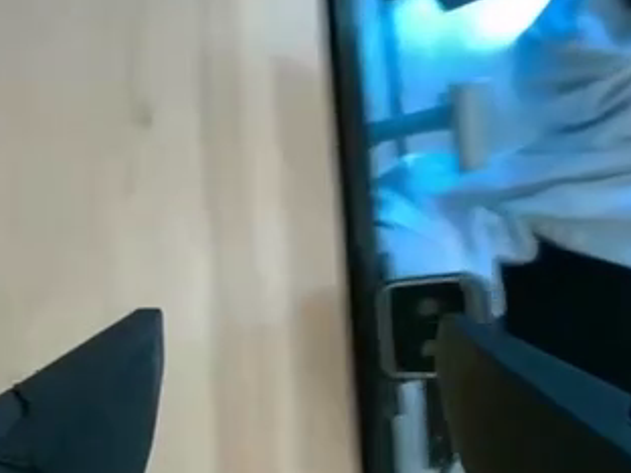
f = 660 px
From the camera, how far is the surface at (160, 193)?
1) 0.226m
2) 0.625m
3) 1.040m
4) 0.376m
1
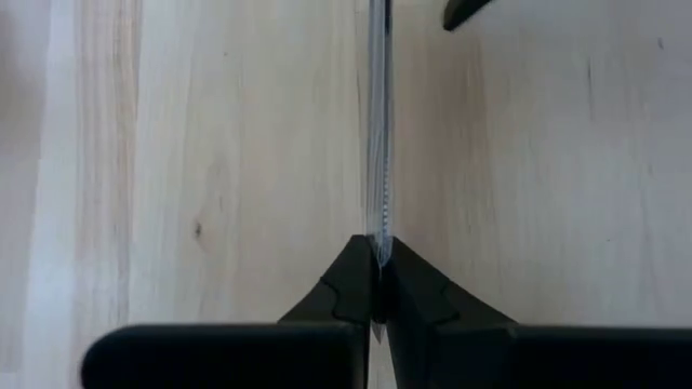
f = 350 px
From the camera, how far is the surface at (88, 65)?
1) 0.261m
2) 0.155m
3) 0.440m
2
